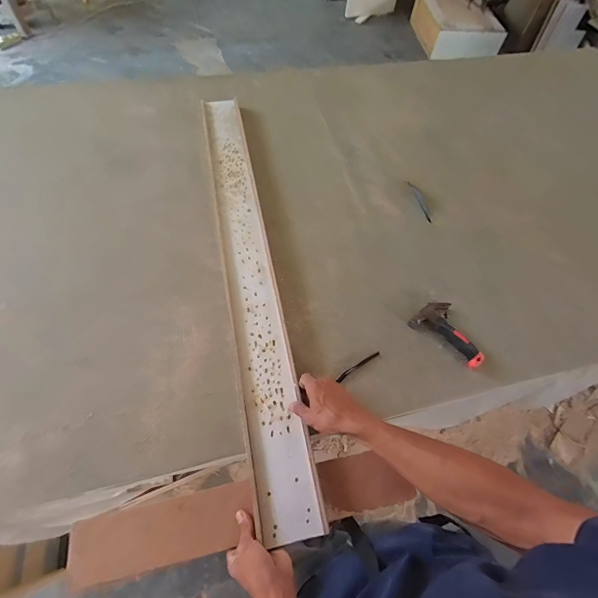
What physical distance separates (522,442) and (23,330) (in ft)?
5.453

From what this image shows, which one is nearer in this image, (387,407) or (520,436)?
(387,407)

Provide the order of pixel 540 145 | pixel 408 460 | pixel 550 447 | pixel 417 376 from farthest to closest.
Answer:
pixel 550 447 > pixel 540 145 > pixel 417 376 > pixel 408 460

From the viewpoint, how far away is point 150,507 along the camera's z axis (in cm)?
53.3

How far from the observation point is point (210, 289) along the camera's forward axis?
0.724 meters

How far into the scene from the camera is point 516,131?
1.072 m

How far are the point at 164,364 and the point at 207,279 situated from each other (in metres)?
0.199

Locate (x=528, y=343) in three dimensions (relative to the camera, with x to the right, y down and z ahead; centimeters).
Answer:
(48.0, 9.4, 69.7)

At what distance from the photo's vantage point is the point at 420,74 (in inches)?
41.49

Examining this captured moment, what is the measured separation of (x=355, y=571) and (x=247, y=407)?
288 millimetres

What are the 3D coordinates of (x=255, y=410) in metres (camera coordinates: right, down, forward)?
(-0.080, 0.205, 0.610)

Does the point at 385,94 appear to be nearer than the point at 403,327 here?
No

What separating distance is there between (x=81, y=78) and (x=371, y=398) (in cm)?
273.1

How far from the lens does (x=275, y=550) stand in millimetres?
501

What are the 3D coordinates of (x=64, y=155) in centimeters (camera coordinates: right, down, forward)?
(-55.8, -34.0, 79.1)

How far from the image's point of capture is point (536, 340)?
27.48 inches

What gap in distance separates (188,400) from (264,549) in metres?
0.277

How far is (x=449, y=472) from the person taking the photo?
41.7cm

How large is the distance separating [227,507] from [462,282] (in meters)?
0.652

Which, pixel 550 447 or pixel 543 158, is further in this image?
pixel 550 447

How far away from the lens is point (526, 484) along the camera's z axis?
1.267ft

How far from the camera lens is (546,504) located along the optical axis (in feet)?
1.183

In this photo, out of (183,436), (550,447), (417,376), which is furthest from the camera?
(550,447)
